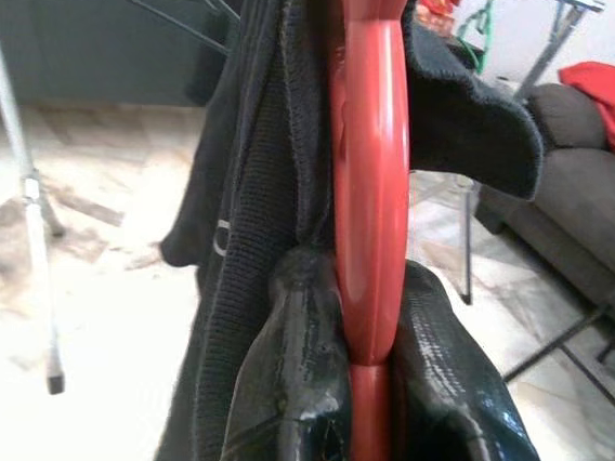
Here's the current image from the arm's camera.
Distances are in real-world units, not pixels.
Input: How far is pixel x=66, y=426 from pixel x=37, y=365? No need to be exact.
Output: 15 cm
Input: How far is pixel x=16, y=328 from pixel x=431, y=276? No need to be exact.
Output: 106 cm
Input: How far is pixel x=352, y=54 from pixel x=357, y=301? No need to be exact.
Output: 4 cm
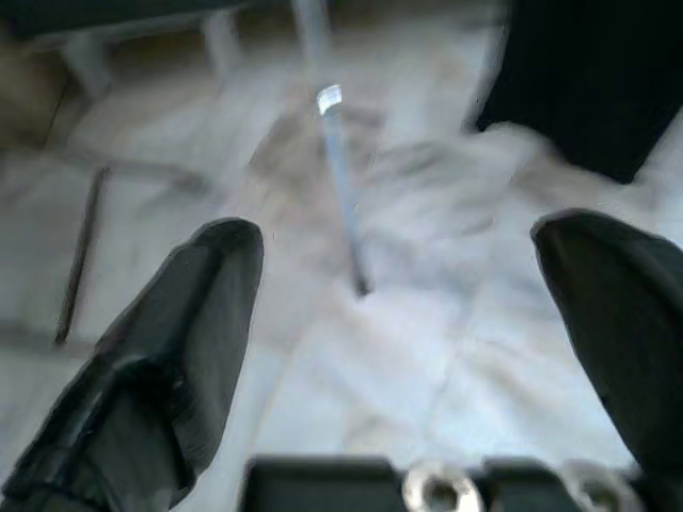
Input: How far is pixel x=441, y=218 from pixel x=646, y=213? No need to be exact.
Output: 46 cm
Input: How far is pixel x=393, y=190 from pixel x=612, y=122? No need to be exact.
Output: 47 cm
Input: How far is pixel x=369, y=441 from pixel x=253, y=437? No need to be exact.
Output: 20 cm
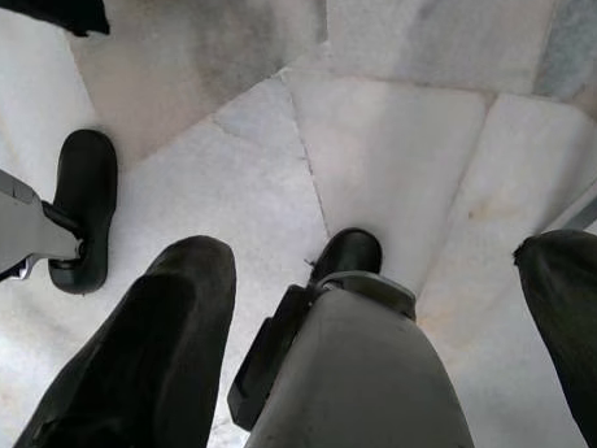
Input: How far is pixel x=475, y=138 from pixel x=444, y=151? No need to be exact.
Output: 4 cm
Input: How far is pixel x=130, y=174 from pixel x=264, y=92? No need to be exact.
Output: 19 cm
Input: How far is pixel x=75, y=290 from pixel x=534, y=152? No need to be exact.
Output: 55 cm
